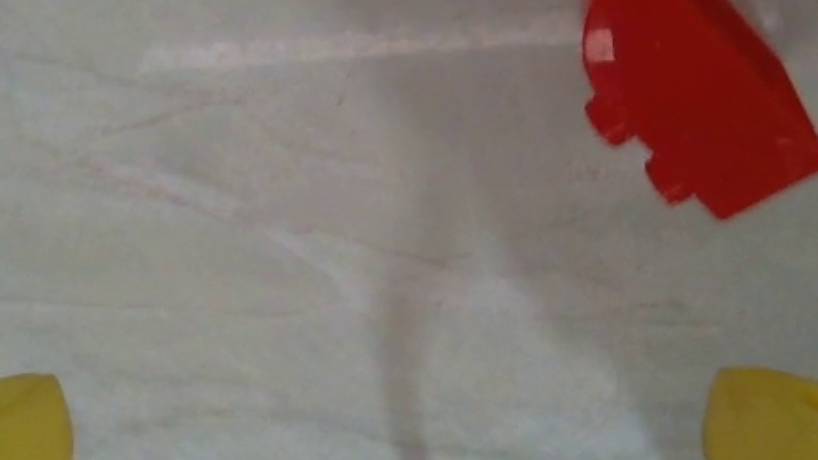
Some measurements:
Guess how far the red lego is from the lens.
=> 0.107 m
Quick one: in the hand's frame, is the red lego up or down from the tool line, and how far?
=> 0.032 m up
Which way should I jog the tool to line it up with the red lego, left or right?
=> Right
